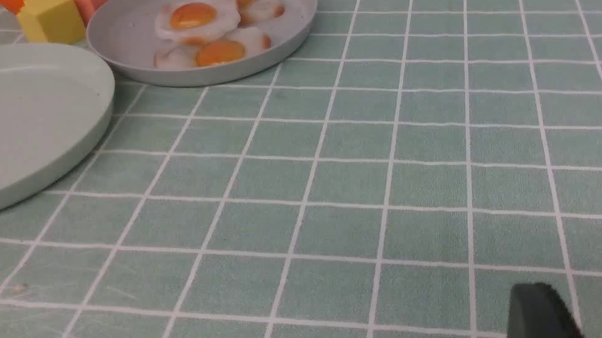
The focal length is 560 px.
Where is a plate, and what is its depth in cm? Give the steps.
Pixel: (124, 41)
Opposite edges: (87, 33), (313, 17)
Span in the image = sqrt((313 - 87)^2 + (33 - 17)^2) = 227 px
Real span ≈ 18.2 cm
Depth = focal length * real span / span in the image = 560 * 18.2 / 227 = 44.9 cm
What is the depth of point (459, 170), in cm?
34.5
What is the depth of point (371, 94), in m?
0.41
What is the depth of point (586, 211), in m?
0.32
